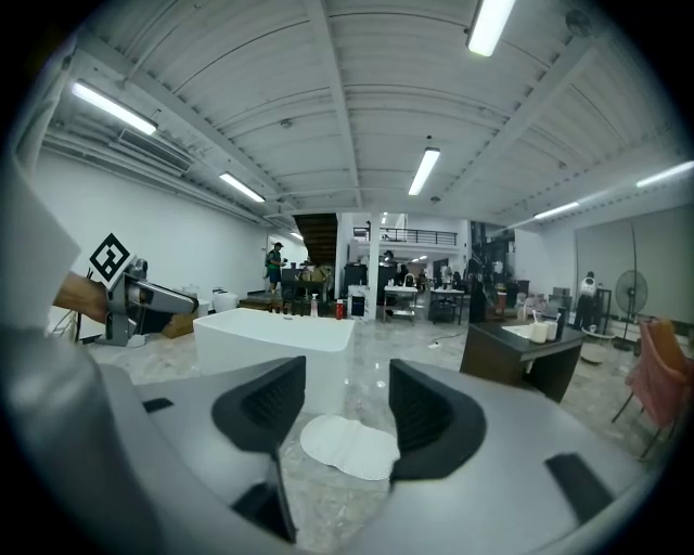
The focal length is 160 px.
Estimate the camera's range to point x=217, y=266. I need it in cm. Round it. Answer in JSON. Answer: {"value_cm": 330}
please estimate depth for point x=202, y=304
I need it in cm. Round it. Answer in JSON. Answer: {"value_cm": 237}
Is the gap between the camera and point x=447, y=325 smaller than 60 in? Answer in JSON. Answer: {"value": false}
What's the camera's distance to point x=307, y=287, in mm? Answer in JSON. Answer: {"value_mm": 3611}
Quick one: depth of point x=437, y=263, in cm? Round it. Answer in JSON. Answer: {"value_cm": 477}
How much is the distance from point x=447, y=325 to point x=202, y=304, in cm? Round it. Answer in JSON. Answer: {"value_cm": 504}
